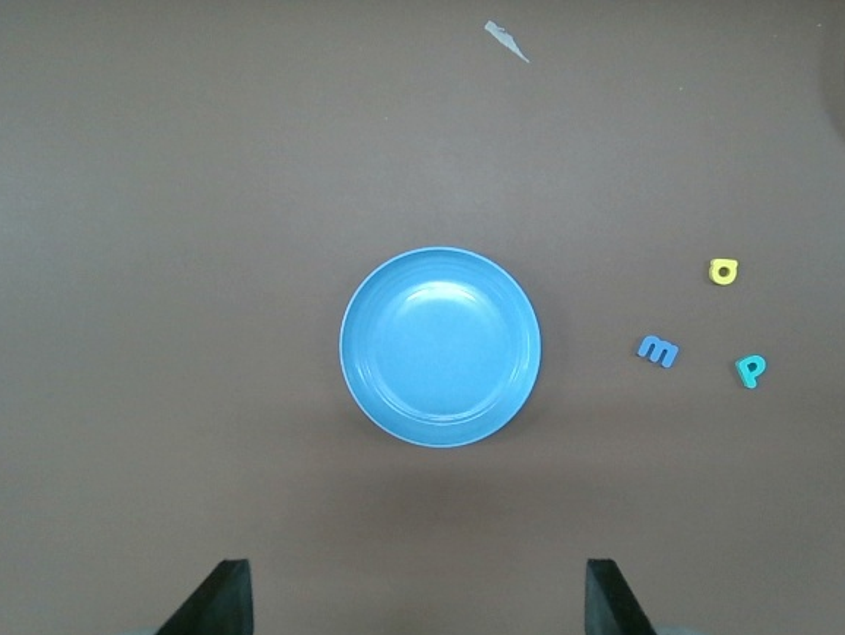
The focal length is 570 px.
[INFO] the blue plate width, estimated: 7.8 inches
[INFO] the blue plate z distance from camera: 22.5 inches
